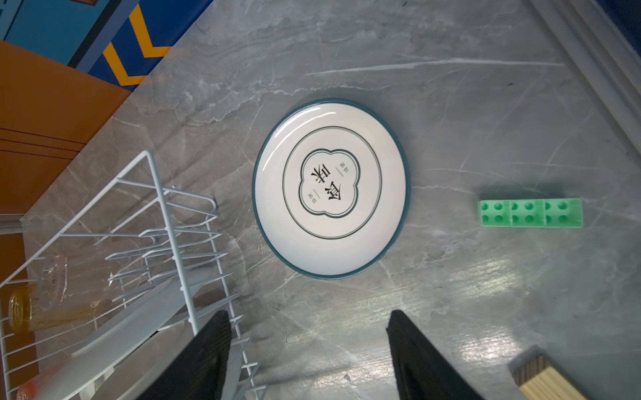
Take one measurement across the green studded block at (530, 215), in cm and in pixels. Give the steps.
Real size ≈ 2.0 cm
Edges: (530, 199), (530, 227)
Size in pixels = 227 - 199 = 28 px
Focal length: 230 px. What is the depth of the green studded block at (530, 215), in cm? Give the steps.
Distance from the camera = focal length × real size / size in pixels = 230 × 2.0 / 28 = 16.4 cm
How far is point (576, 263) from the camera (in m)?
0.172
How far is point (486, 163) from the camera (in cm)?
19.7
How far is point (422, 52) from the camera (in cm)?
22.2
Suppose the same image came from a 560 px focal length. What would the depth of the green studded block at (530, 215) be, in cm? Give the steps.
Distance from the camera = focal length × real size / size in pixels = 560 × 2.0 / 28 = 40.0 cm
